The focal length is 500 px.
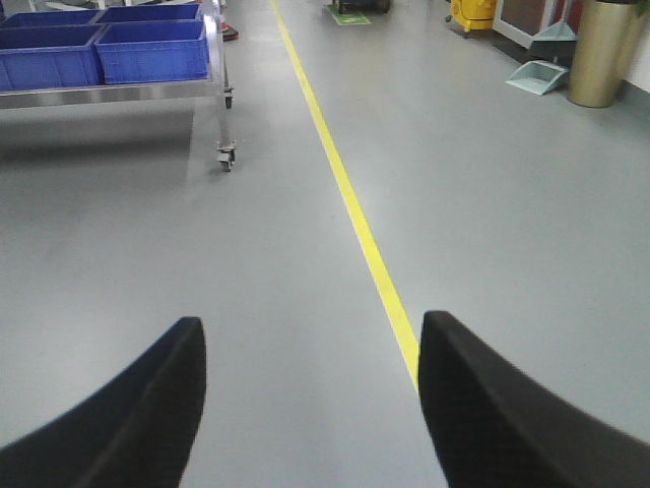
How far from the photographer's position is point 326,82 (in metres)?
3.116

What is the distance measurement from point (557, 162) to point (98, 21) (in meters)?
2.143

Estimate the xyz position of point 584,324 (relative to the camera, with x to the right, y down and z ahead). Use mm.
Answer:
(794, 300, 1460)

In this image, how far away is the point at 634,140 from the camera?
2.402 metres

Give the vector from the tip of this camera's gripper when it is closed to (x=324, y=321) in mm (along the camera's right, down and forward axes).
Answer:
(38, 265, 1352)

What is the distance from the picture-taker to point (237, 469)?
1118 millimetres

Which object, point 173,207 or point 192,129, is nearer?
point 173,207

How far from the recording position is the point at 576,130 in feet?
8.237

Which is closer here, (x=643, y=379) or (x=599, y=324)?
(x=643, y=379)

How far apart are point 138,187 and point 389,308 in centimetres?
120.3

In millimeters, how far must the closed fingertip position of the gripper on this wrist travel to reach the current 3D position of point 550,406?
55

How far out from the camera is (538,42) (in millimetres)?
3110

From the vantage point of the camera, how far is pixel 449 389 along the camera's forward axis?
3.94 inches

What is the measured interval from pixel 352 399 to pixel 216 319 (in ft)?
1.545

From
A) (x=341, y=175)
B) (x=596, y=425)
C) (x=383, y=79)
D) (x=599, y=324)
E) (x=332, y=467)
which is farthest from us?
(x=383, y=79)

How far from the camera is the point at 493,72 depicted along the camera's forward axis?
10.533ft

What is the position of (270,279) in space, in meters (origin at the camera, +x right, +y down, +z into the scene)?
(-0.133, 0.187, 1.627)

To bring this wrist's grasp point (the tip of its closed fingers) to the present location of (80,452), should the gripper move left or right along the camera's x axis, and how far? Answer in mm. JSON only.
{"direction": "left", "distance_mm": 30}

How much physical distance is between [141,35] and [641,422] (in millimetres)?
2225

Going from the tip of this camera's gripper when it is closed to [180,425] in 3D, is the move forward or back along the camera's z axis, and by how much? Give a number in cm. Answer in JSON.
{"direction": "back", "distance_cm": 2.2}

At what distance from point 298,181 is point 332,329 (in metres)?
0.850

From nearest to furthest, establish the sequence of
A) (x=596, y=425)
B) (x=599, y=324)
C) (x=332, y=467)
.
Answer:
(x=596, y=425) → (x=332, y=467) → (x=599, y=324)

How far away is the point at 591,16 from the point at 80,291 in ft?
8.811

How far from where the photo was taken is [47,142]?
2.466 meters

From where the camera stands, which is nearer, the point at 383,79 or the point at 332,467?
the point at 332,467

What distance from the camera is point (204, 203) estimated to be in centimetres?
200.3

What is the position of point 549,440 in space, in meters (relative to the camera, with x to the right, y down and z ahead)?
(0.033, 0.030, 0.069)
